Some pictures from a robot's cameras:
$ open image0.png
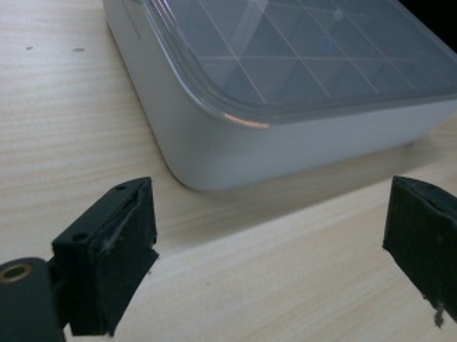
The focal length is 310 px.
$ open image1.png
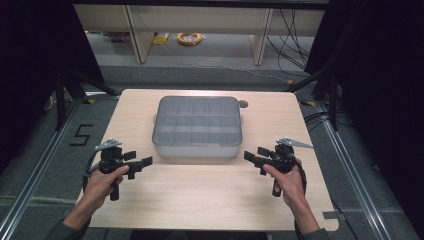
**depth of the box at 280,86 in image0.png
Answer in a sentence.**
That's 20.8 cm.

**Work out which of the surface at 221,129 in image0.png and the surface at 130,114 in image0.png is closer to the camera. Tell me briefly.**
Going with the surface at 221,129 in image0.png.

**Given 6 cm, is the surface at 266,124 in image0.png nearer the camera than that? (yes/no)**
No

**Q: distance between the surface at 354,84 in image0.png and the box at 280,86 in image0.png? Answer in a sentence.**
It comes to 7.4 cm.

